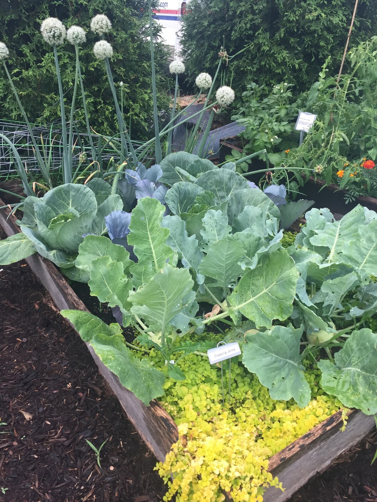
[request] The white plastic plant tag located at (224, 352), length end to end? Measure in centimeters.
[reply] 8.6 cm
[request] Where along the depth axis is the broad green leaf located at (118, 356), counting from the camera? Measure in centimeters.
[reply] 102.6 cm
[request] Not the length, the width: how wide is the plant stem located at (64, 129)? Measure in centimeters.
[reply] 1.3 cm
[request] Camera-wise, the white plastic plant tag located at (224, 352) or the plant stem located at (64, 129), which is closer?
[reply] the white plastic plant tag
